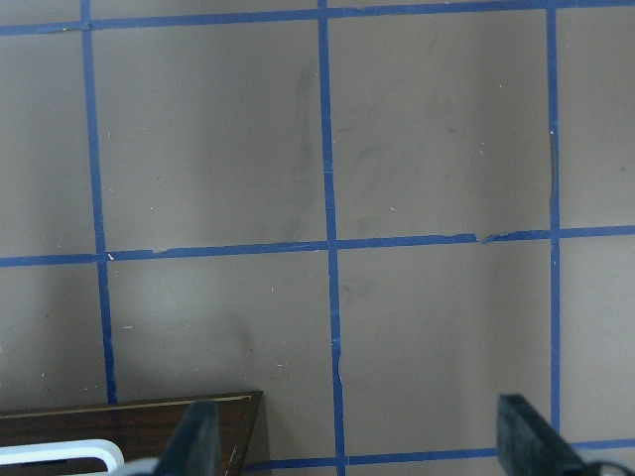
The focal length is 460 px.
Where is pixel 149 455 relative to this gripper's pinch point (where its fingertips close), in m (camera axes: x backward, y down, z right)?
(-0.230, 0.126, -0.156)

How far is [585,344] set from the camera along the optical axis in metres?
0.501

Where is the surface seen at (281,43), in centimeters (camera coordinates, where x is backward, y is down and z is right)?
(-47.4, -20.2, -3.8)

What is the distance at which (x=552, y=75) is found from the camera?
1.572 feet

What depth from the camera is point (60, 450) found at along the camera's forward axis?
33.3cm

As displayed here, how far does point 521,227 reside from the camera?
0.491 m

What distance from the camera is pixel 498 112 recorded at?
0.482m

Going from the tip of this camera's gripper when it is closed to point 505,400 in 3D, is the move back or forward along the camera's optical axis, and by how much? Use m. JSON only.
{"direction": "back", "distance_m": 0.020}

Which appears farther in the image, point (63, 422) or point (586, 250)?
point (586, 250)

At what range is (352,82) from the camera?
1.567ft

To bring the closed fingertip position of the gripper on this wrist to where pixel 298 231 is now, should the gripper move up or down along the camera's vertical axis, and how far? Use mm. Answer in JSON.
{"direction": "up", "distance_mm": 67}

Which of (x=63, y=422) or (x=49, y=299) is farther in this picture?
(x=49, y=299)

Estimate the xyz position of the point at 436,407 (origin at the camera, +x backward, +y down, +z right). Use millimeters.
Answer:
(-504, 183, 129)

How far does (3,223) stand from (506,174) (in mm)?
533

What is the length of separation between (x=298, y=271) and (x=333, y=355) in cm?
10.0

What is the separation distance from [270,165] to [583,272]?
355 millimetres

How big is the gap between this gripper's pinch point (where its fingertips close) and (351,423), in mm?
374

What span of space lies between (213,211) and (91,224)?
0.129 m

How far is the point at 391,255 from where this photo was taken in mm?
491

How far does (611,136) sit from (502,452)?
0.461 metres

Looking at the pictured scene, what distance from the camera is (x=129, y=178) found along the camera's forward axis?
48.2 centimetres

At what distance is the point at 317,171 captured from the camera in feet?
1.588

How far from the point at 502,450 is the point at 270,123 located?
40.1cm

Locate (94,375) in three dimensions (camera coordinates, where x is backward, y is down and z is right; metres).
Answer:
(-0.497, 0.147, -0.242)
